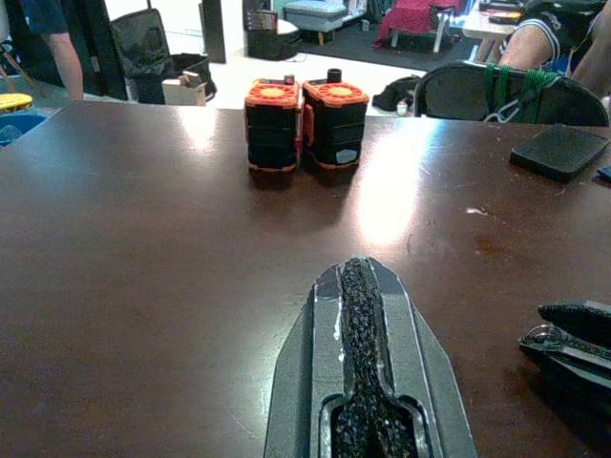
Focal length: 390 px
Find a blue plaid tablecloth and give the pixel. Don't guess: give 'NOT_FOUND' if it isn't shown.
NOT_FOUND

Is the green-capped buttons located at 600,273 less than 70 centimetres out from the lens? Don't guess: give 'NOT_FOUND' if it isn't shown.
NOT_FOUND

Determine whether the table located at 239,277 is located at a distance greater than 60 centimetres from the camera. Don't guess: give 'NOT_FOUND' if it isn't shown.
no

